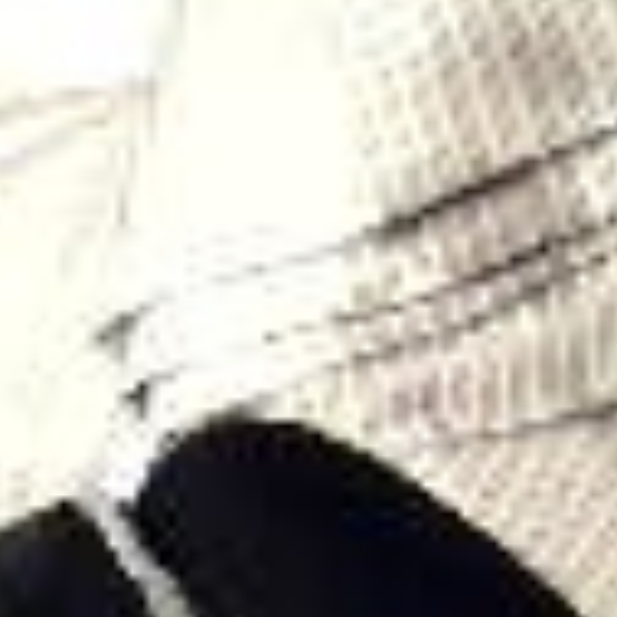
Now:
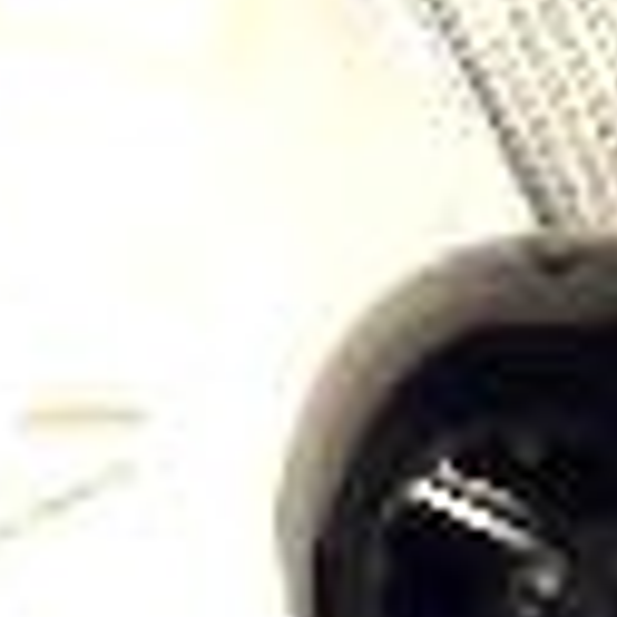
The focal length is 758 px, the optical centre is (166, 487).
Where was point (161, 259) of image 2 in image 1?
out of view
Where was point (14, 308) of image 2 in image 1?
out of view
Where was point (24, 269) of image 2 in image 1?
out of view
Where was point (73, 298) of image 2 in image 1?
out of view
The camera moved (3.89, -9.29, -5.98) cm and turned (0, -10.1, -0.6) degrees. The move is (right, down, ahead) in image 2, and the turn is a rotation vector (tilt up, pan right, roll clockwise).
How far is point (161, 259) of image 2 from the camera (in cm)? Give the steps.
Same point in image 1: out of view, so can't triangulate
Depth ≈ 26.2 cm
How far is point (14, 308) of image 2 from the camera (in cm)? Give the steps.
Same point in image 1: out of view, so can't triangulate
Depth ≈ 31.5 cm
